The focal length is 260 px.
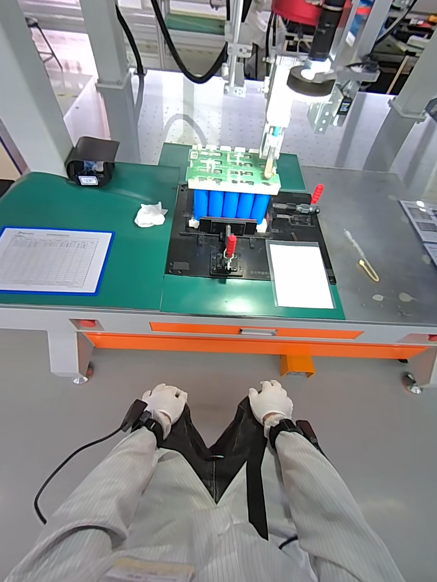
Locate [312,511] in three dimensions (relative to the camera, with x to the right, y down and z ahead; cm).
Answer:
(14.7, 34.4, 40.2)

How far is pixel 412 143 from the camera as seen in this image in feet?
4.689

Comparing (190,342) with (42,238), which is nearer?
(42,238)

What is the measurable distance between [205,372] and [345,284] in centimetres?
86.3

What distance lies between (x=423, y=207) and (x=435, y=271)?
0.319m

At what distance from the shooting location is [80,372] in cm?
111.8

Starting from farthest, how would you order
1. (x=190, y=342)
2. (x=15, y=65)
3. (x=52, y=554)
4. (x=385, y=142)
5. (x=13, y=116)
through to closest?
(x=385, y=142) > (x=190, y=342) > (x=13, y=116) > (x=15, y=65) > (x=52, y=554)

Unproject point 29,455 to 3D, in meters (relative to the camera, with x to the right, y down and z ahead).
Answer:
(-1.190, 1.036, 1.617)

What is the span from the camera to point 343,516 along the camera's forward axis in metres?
0.356

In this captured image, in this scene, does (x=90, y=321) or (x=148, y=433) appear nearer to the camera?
(x=148, y=433)

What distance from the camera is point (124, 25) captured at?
128.2 centimetres

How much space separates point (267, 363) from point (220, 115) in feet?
4.043

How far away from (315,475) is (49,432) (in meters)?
1.900

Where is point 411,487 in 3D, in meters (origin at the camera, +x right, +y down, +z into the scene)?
(1.079, 1.101, 1.436)

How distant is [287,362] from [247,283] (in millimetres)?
768

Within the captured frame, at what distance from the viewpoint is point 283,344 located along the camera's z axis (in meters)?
1.304

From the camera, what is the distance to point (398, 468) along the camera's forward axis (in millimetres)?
1479

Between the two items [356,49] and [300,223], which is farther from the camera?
[300,223]

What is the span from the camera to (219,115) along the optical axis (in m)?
1.207

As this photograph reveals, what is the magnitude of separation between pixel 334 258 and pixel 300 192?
312mm

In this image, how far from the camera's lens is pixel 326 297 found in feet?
2.267

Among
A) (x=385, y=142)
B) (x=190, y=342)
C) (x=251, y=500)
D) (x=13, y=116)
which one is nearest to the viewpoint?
(x=251, y=500)

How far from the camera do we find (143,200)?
2.732ft
